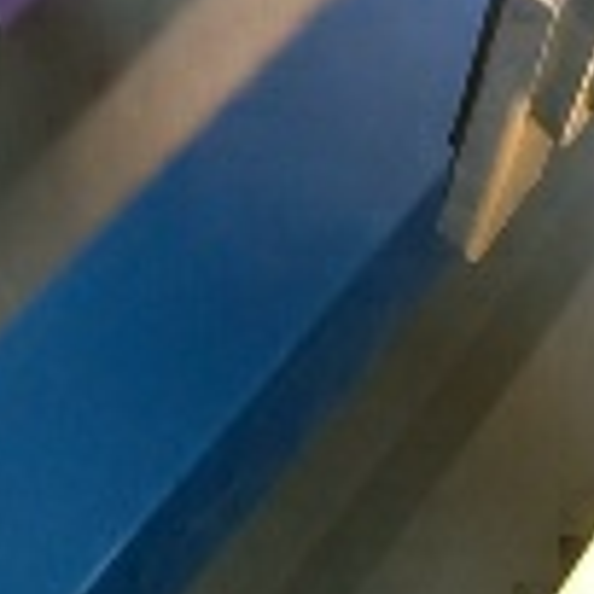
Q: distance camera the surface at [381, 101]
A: 172 mm
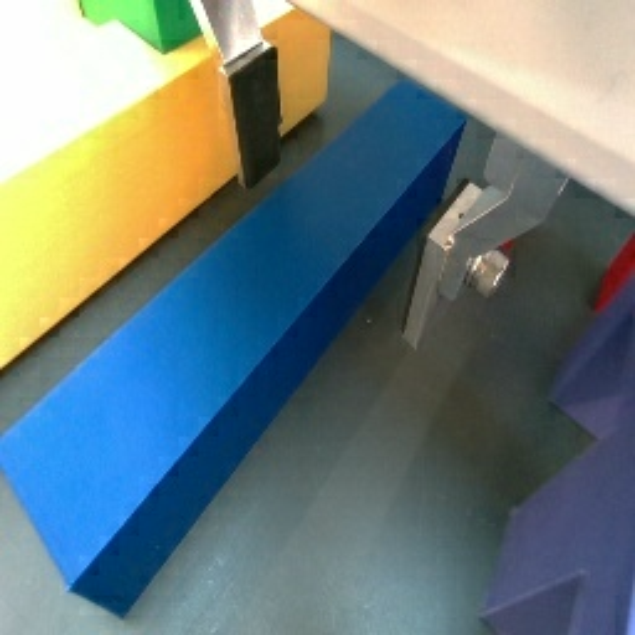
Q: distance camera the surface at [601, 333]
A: 133 mm
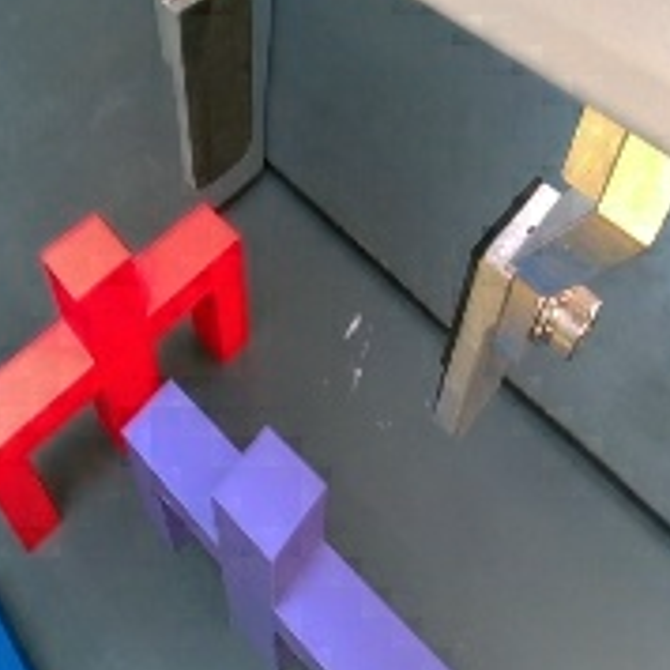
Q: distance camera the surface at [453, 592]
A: 297 mm
